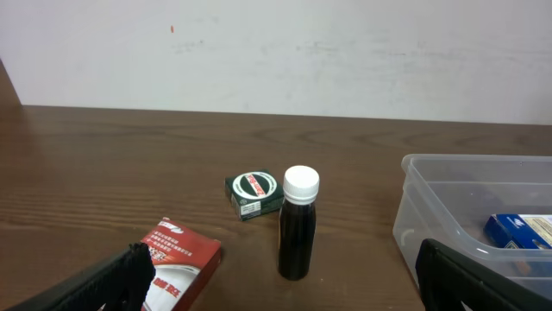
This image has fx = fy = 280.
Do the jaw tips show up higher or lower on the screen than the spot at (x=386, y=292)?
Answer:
higher
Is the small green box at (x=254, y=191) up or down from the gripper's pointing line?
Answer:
down
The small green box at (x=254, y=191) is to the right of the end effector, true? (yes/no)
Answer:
no
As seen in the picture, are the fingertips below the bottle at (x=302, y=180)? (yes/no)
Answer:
yes
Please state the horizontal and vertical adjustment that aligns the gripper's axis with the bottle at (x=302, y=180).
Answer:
0.8 in right, 1.8 in down
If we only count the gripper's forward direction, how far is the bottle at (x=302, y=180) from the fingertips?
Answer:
5.0 in
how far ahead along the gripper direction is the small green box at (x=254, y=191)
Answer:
8.8 in
